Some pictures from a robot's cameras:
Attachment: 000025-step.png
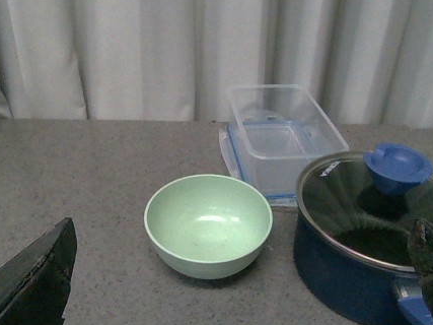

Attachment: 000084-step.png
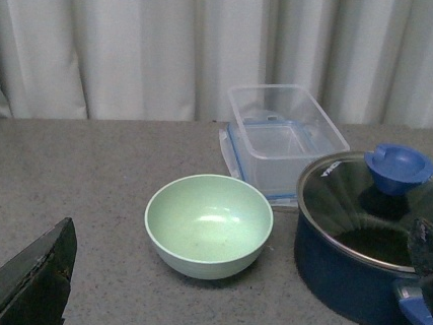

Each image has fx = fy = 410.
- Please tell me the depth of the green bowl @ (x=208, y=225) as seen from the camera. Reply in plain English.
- Close to 48.0 cm.
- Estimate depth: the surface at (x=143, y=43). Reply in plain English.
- Around 62.3 cm.
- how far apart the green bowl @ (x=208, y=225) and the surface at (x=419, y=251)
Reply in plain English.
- About 38.8 cm.
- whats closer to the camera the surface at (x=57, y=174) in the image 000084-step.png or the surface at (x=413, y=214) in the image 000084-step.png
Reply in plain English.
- The surface at (x=413, y=214) in the image 000084-step.png is nearer.
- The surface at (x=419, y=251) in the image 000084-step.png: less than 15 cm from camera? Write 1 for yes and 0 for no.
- 1
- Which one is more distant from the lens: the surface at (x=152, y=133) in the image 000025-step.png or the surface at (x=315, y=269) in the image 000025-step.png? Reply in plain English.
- Probably the surface at (x=152, y=133) in the image 000025-step.png.
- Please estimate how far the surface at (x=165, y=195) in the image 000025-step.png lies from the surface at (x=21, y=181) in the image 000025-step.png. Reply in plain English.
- About 23.9 cm apart.
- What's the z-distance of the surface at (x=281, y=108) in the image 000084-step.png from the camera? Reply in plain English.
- It's about 70.4 cm away.
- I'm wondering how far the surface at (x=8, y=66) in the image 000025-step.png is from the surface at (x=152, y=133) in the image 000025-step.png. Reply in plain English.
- I get 27.2 cm.
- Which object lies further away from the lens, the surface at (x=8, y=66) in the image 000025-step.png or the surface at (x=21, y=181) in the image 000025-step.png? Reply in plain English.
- Looks like the surface at (x=8, y=66) in the image 000025-step.png.
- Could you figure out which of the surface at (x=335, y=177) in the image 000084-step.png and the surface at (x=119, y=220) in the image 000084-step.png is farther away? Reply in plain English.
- Looks like the surface at (x=119, y=220) in the image 000084-step.png.
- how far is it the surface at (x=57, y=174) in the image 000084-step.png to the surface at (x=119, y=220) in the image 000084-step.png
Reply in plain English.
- approx 14.2 cm
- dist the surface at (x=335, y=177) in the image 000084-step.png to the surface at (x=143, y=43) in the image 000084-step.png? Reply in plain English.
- 37.0 cm
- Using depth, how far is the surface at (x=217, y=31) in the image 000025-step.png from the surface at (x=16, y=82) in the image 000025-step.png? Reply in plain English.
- Just about 35.8 cm.
